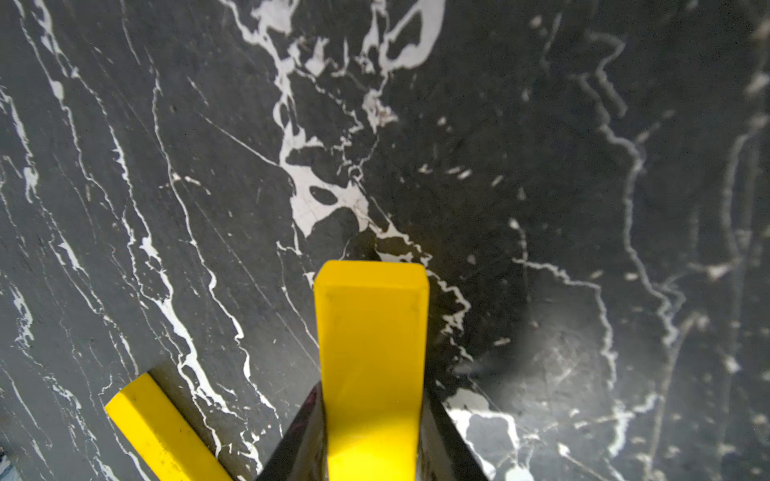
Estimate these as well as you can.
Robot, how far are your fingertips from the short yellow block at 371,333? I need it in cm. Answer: roughly 4.1 cm
